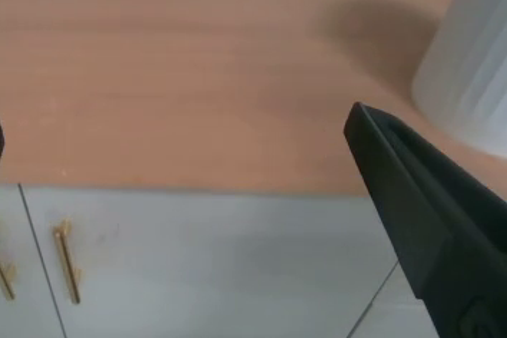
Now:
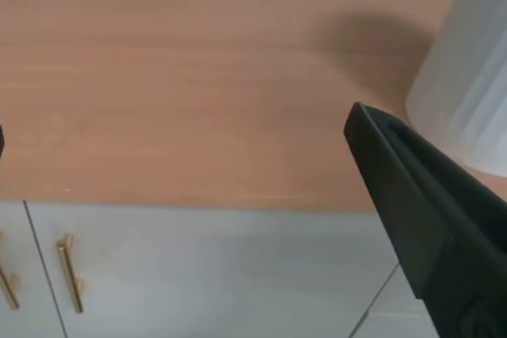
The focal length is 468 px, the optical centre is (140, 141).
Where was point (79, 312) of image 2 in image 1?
[76, 303]
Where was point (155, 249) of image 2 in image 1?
[154, 237]
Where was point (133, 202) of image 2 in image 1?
[132, 186]
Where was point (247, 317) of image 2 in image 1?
[247, 309]
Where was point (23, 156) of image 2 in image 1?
[19, 140]
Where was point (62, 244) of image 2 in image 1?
[58, 230]
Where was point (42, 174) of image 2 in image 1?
[38, 157]
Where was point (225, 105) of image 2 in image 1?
[226, 90]
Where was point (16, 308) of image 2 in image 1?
[11, 299]
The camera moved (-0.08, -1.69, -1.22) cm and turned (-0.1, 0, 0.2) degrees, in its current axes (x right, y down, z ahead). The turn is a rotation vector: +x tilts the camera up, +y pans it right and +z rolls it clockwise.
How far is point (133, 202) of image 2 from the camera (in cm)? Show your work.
Same point in image 1: (132, 186)
Lens distortion: small
Corrected for the turn = (132, 186) rotated by (0.1, 0, -0.2) degrees = (132, 185)
Parallax in y = 185 - 202 = -17 px
Pixels from centre = 185 - 141 = 44 px
Depth = (focal length * move down - pixels from centre * move ahead) / parallax = (468 * (-1.69) - 44 * (-1.22)) / (-17) = (-790.92 - (-53.68)) / (-17) = -737.24 / (-17) = 43.4 cm
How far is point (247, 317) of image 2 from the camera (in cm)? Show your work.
Same point in image 1: (247, 309)
Lens distortion: small
Corrected for the turn = (247, 309) rotated by (0.1, 0, -0.2) degrees = (248, 308)
Parallax in y = 308 - 317 = -9 px, too small to triangulate
Estimated depth ≈ 62.1 cm
